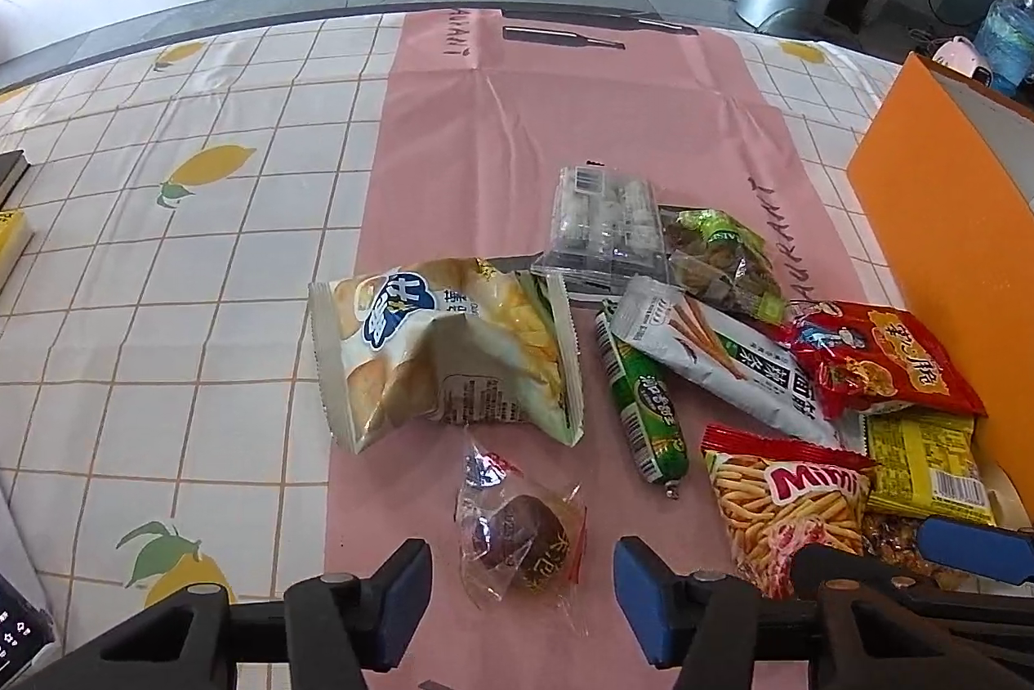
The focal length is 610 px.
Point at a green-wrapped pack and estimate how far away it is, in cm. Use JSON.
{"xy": [723, 252], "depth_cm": 28.0}
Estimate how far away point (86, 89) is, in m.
0.37
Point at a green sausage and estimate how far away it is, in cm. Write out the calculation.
Pixel: (637, 399)
Edge pixels: (617, 406), (667, 390)
Size in the image = √((667 - 617)² + (406 - 390)²) = 52 px
Physical size ≈ 2.2 cm
Depth = focal length × physical size / size in the image = 610 × 2.2 / 52 = 25.8 cm
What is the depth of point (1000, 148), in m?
0.34
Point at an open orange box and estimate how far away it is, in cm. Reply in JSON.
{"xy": [993, 284], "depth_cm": 24.7}
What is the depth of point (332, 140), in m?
0.34
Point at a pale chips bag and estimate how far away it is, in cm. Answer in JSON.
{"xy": [436, 351], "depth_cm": 21.6}
